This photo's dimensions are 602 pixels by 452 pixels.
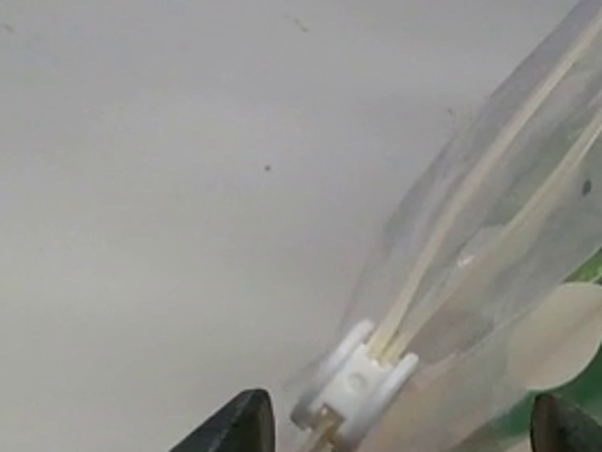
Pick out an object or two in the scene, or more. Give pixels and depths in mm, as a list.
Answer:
- zipper (354, 390): 141 mm

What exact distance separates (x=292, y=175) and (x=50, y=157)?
138 mm

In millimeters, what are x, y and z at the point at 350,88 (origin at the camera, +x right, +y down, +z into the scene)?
(33, -86, 561)

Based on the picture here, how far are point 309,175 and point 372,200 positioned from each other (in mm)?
40

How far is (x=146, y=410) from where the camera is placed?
409 millimetres

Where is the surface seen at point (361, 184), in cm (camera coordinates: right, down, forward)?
(3.6, -2.3, 50.3)

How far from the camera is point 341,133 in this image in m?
0.533

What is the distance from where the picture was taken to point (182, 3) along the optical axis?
2.053 feet

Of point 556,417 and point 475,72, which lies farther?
point 475,72

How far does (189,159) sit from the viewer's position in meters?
0.522

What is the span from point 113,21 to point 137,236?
0.196 meters

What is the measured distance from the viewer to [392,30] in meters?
0.602

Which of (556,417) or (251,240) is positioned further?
(251,240)

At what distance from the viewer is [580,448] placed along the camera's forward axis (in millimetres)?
110

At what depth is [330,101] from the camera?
553 millimetres

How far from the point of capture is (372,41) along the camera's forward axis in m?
0.593

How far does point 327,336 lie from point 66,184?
0.590 ft
